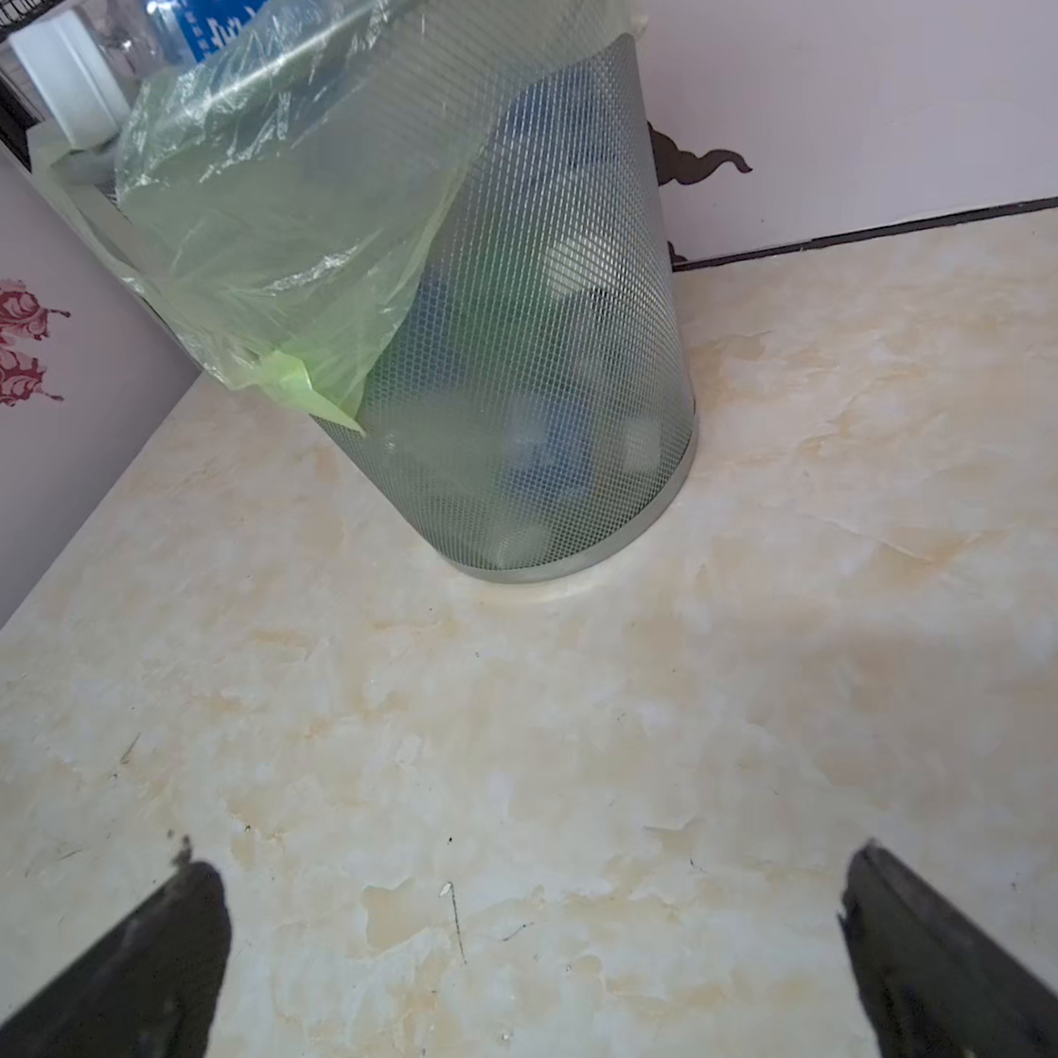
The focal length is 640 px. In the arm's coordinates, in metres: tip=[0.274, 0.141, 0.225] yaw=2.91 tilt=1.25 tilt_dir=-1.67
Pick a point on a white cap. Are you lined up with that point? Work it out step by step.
White cap: at (59, 53)
Going straight down, the gripper lands at: (739, 1053)
Error right in the picture ≈ -0.122 m
Error up in the picture ≈ 0.219 m
Picture right, in the arm's axes = (cos(yaw), sin(yaw)) = (cos(2.91), sin(2.91)) = (-0.973, 0.230)
Picture up, in the arm's axes = (-sin(yaw), cos(yaw)) = (-0.230, -0.973)
Move = error right * picture right + error up * picture up = -0.122 * (-0.973, 0.230) + 0.219 * (-0.230, -0.973) = (0.068, -0.241) m
New position = tip + move = (0.274, 0.141) + (0.068, -0.241) = (0.342, -0.100) m
Length of the move = sqrt(0.068^2 + (-0.241)^2) = 0.250 m
Lined up (within 0.02 m)? 0.250 >= 0.02, so no
